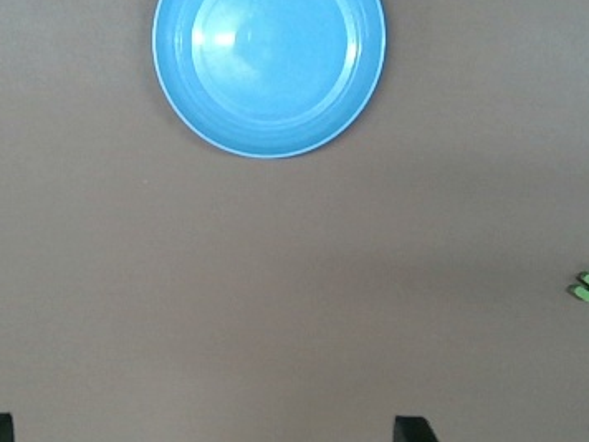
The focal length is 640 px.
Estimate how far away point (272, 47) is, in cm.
56.8
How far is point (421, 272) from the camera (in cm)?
60.7
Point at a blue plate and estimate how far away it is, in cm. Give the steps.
Position in the image: (267, 38)
Edge pixels: (151, 38), (386, 38)
Size in the image = 386 - 151 = 235 px
Actual size ≈ 20.1 cm
Depth = focal length * actual size / size in the image = 640 * 20.1 / 235 = 54.7 cm
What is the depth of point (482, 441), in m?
0.637
